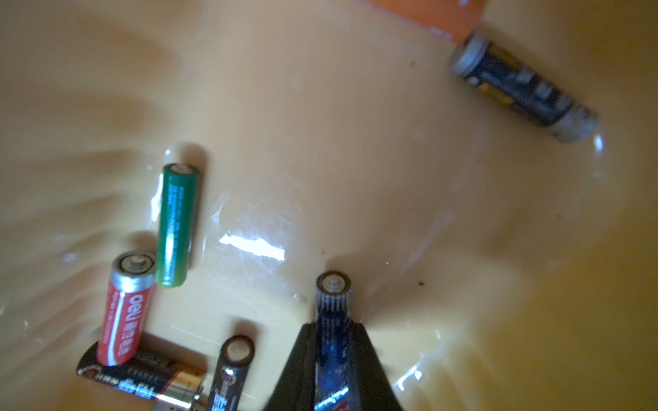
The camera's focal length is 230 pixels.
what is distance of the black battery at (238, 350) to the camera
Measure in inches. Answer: 3.8 inches
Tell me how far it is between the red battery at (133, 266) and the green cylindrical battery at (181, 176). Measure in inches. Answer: 1.6 inches
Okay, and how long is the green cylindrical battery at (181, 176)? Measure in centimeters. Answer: 4.3 centimeters
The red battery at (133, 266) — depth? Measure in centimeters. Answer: 8.3 centimeters
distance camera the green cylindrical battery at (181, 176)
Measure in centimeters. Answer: 7.0 centimeters
